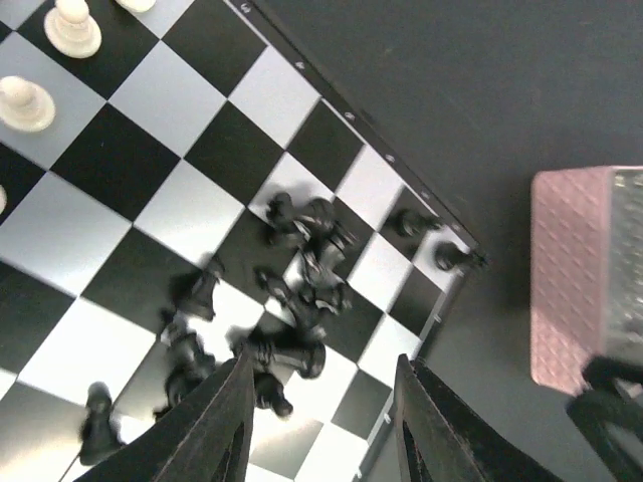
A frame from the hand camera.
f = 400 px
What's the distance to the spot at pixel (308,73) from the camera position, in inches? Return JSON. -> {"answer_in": 7.1}
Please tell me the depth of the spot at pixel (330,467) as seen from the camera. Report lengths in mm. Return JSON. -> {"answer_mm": 199}
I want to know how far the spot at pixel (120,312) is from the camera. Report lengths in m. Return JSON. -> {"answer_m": 0.145}
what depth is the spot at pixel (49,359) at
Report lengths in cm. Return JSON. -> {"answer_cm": 13.5}
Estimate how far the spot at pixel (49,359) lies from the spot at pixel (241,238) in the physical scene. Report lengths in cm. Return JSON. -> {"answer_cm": 8.1}
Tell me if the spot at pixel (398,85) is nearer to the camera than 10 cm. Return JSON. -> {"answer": false}
